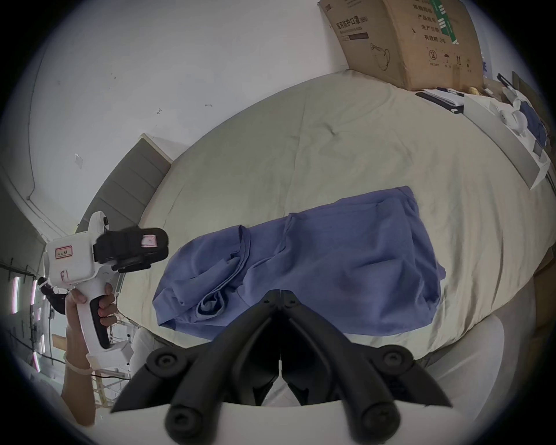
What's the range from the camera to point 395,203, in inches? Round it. about 7 inches
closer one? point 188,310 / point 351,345 point 351,345
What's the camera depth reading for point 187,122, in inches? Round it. about 37 inches
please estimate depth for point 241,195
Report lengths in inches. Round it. about 14 inches
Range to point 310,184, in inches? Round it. about 11 inches
